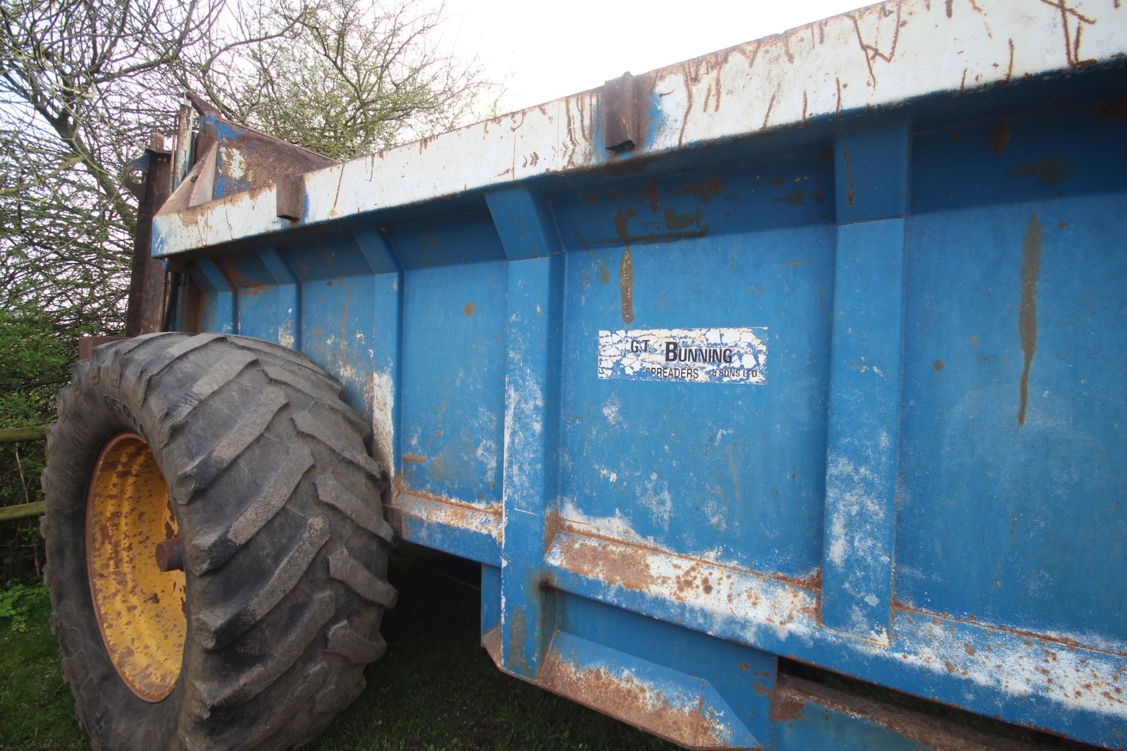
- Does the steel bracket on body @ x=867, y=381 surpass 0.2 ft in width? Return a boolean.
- True
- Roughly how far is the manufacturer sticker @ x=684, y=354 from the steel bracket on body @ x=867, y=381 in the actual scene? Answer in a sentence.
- A straight line from the manufacturer sticker @ x=684, y=354 to the steel bracket on body @ x=867, y=381 would be 1.2 ft long.
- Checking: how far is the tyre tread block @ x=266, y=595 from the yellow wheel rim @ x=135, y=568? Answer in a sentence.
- The 3D distance between the tyre tread block @ x=266, y=595 and the yellow wheel rim @ x=135, y=568 comes to 3.5 ft.
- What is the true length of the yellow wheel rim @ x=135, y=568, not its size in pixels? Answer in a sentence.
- Lengthwise, the yellow wheel rim @ x=135, y=568 comes in at around 2.7 ft.
